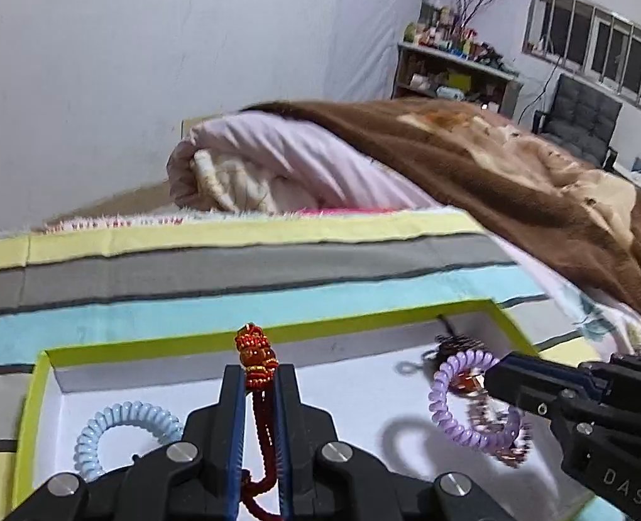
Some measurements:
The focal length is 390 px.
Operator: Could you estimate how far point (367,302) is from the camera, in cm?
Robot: 27.5 cm
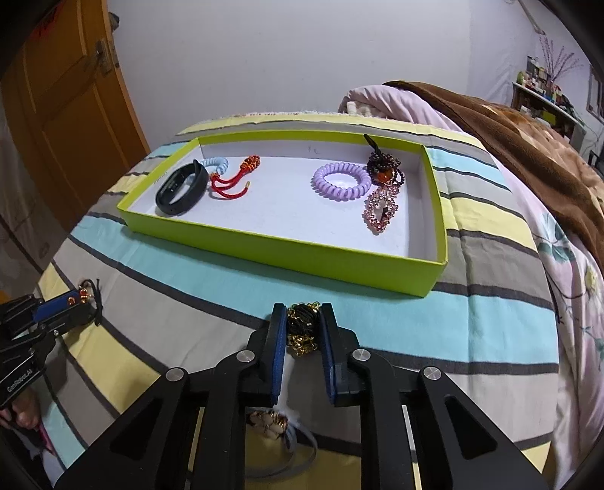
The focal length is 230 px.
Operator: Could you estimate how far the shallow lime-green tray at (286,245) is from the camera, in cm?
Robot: 12.6 cm
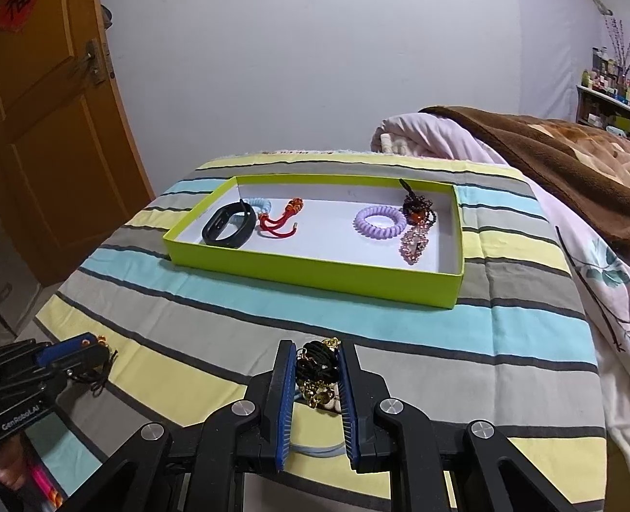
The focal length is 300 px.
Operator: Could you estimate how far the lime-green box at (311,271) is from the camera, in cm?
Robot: 22.8 cm
